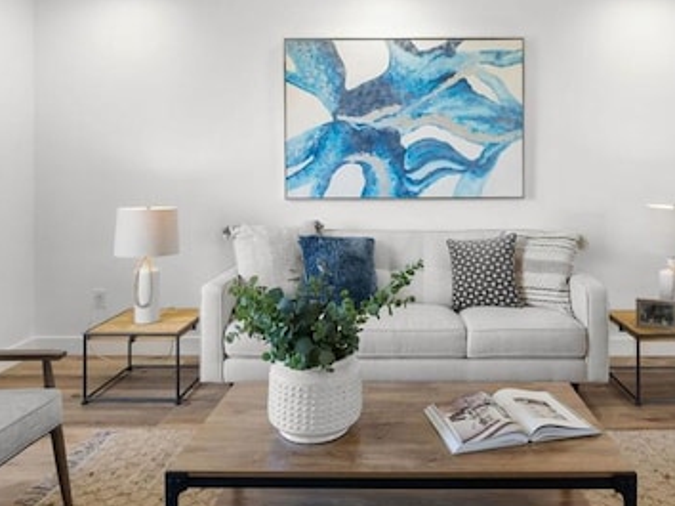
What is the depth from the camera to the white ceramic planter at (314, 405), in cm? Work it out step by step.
Edge pixels: (266, 399), (363, 399)
Physical size across the line of sight ≈ 29.4 cm
Size in pixels = 363 - 266 = 97 px
Focal length ≈ 610 px
Depth = focal length * physical size / size in pixels = 610 * 29.4 / 97 = 184.9 cm
